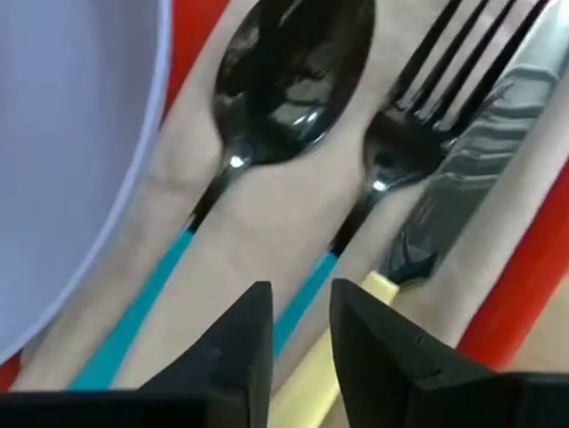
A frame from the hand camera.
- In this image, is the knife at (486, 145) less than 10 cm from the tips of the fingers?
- Yes
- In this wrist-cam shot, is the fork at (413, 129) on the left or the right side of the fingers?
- Right
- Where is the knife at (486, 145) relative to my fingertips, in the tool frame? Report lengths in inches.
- Right: 2.3 in, up: 1.3 in and forward: 1.3 in
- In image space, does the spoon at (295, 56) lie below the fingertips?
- No
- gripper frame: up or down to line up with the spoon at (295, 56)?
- Up
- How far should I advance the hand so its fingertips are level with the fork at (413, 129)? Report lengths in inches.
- 1.6 in
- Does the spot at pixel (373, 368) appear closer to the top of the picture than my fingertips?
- No
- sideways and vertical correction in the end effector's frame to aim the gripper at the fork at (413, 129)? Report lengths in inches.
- Right: 1.5 in and up: 1.4 in
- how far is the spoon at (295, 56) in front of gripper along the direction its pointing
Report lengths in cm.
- 4.5 cm
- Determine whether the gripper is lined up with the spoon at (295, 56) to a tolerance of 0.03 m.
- No
